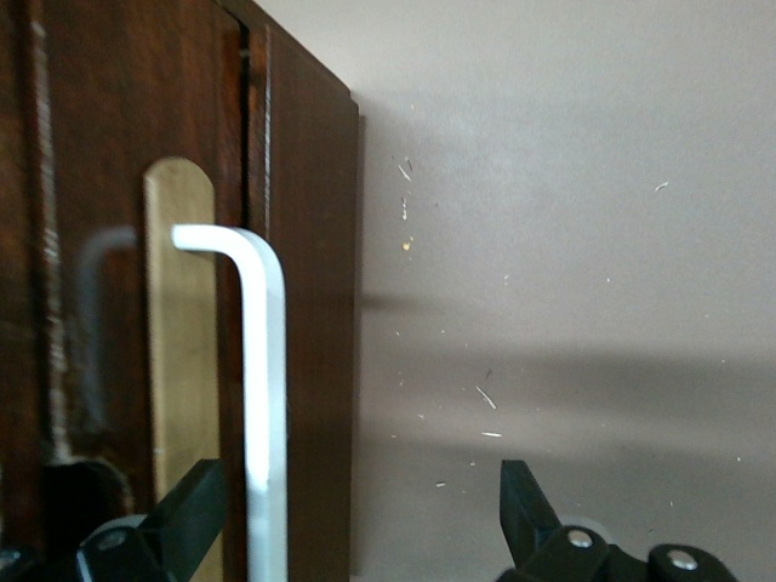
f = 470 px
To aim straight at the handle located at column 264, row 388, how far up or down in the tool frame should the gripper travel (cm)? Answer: Up 3.6cm
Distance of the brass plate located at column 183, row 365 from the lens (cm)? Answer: 14.9cm
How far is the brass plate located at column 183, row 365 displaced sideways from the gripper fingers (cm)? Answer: Left 5.6cm
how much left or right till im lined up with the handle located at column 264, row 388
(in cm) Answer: Left 2.8cm
